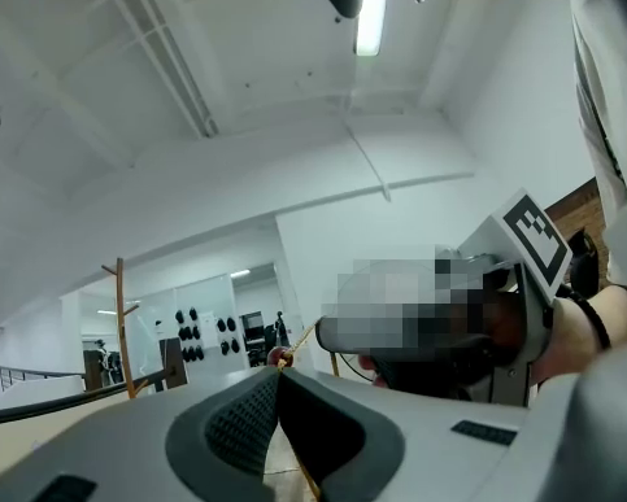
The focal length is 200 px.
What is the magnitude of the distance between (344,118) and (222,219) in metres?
1.760

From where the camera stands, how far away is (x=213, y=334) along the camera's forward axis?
3126mm

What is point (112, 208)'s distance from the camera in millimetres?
1682

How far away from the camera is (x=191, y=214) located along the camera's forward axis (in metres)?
1.666

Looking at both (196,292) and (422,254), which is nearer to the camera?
(422,254)

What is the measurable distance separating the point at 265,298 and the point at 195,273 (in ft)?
7.774

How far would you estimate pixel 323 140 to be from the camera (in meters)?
1.964

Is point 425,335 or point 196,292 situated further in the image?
point 196,292

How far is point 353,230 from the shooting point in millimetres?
1711

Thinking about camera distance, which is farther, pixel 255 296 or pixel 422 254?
pixel 255 296

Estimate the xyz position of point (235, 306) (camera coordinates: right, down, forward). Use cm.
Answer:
(-144.2, 104.5, 336.1)

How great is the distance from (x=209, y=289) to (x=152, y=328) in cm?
160.6

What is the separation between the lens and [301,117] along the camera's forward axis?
2.101 m

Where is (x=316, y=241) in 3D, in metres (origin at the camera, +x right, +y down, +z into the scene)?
(0.023, -0.078, 1.671)

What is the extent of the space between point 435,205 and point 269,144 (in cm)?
177.4

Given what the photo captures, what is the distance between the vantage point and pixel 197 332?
3095 millimetres

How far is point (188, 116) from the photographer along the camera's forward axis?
5.302 ft
